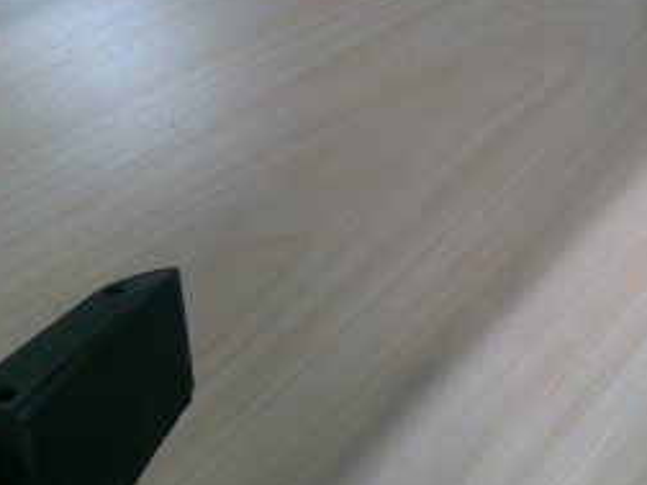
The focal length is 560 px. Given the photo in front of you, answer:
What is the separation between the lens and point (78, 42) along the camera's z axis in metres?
0.259

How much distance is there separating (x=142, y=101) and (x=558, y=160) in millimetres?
172

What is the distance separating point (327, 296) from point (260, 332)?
25 mm

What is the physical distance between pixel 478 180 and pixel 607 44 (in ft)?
0.399

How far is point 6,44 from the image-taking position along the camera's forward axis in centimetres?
25.8

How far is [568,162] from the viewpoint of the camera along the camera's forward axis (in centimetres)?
21.9

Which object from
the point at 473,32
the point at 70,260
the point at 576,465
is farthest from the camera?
the point at 473,32

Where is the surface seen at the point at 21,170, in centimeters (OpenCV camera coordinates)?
(-10.9, -2.6, 21.7)

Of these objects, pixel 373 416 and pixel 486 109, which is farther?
pixel 486 109

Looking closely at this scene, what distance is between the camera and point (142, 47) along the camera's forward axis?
0.258m

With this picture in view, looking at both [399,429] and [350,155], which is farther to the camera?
[350,155]

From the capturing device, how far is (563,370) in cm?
16.5

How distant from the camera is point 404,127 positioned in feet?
0.756

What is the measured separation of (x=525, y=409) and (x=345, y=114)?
0.138 metres

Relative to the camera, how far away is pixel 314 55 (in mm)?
257

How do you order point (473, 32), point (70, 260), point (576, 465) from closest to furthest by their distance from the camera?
point (576, 465) → point (70, 260) → point (473, 32)

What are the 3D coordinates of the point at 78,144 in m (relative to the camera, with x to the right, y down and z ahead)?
(-0.092, -0.037, 0.225)

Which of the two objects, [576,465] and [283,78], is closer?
[576,465]

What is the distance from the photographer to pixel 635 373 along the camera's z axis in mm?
165

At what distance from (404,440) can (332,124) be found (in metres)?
0.131

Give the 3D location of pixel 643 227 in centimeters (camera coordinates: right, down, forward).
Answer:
(12.1, -0.6, 19.8)

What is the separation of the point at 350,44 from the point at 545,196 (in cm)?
11.7

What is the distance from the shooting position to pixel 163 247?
19.7 centimetres
